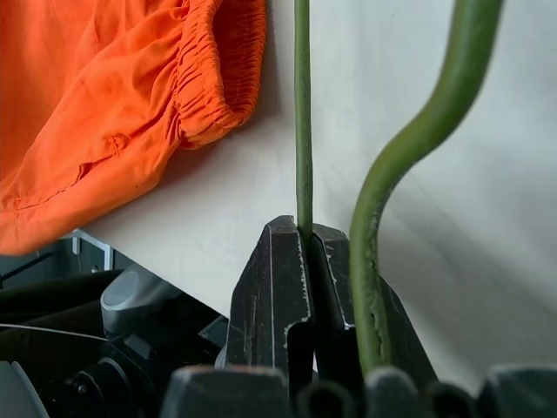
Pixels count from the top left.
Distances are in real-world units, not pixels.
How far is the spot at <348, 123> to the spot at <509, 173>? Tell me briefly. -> Straight line: 0.054 meters.
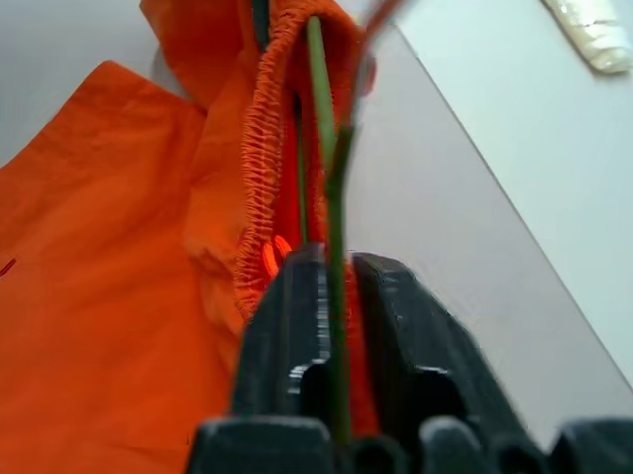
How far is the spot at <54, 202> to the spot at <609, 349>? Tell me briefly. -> Straight line: 0.403 meters.
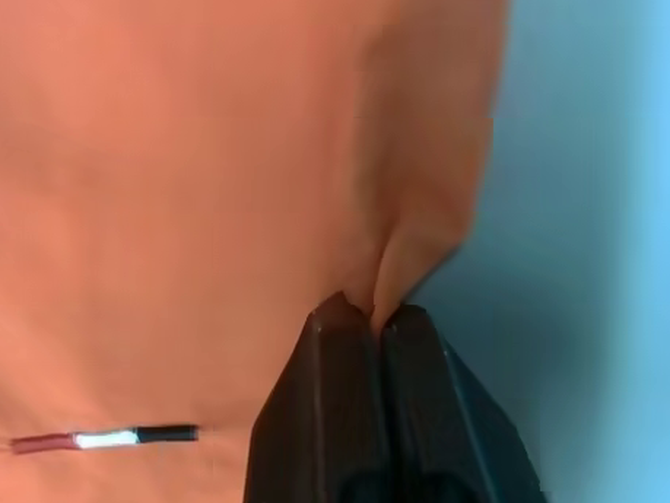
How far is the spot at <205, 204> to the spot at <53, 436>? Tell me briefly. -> Straight line: 0.051 meters.
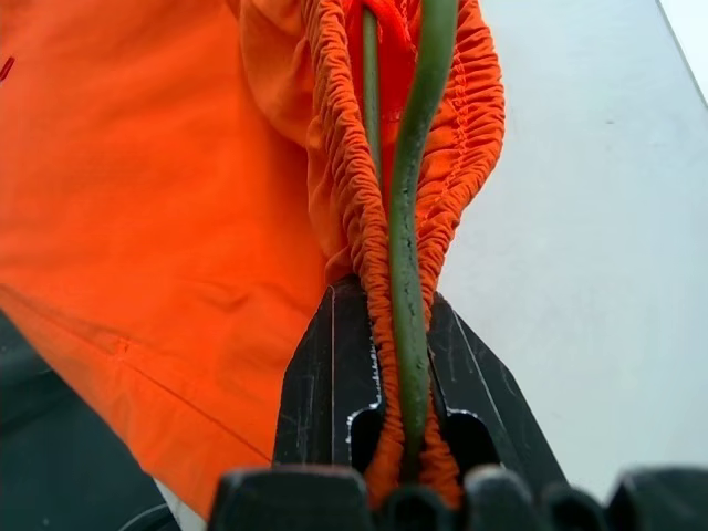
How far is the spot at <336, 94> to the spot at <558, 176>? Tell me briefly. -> Straight line: 0.206 meters.
